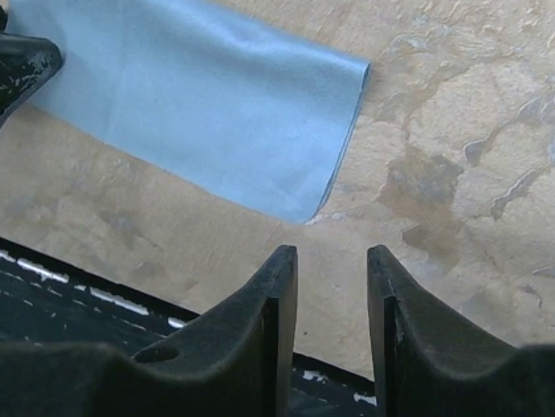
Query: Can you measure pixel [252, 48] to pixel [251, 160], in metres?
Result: 0.041 m
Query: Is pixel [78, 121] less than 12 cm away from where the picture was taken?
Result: no
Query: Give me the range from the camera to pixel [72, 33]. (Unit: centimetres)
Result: 20.2 cm
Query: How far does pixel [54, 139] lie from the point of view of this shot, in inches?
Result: 8.8 in
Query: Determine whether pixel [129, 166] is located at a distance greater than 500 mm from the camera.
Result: no
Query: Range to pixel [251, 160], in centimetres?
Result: 19.5 cm
